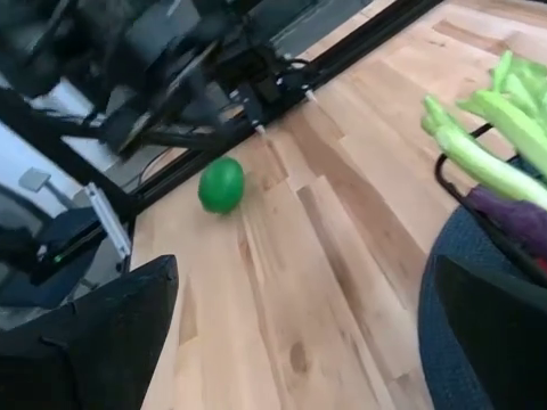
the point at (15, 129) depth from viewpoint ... 58 centimeters
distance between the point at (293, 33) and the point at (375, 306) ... 326 centimeters
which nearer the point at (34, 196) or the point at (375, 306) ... The point at (375, 306)
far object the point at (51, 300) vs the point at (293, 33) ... The point at (293, 33)
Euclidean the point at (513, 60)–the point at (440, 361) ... 22 centimeters
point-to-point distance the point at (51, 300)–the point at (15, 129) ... 114 centimeters
